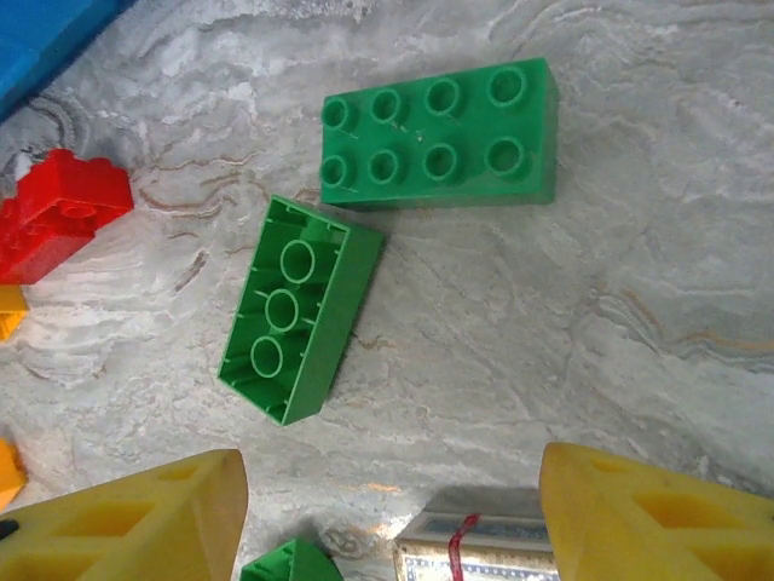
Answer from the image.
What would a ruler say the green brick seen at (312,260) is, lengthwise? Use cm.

6.3 cm.

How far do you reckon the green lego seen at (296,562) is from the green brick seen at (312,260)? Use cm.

9.7 cm.

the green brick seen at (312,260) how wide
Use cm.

3.6 cm.

